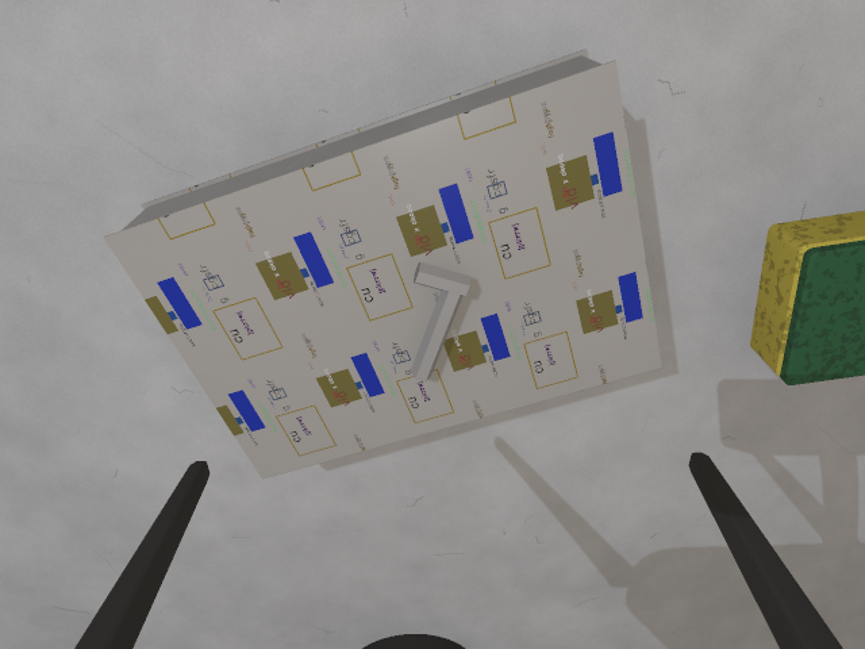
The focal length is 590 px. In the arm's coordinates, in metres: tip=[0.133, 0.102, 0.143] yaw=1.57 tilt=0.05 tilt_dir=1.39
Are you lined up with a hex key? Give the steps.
Hex key: pixel (441, 314)
Where the gripper would land: (430, 286)
Gap right in the picture ≈ 0.004 m
Gap up in the picture ≈ -0.011 m
Picture right, in the arm's axes = (cos(yaw), sin(yaw)) = (cos(1.57), sin(1.57)) = (0.001, 1.000)
Picture up, in the arm's axes = (-sin(yaw), cos(yaw)) = (-1.000, 0.001)
Move = gap right · picture right + gap up · picture up = 0.004 · (0.001, 1.000) + (-0.011) · (-1.000, 0.001) = (0.011, 0.004) m
Goal = tip + move = (0.133, 0.102) + (0.011, 0.004) = (0.144, 0.106) m
Distance to move = √(0.011² + 0.004²) = 0.012 m
Lined up (within 0.02 m)? 0.012 < 0.02, so yes
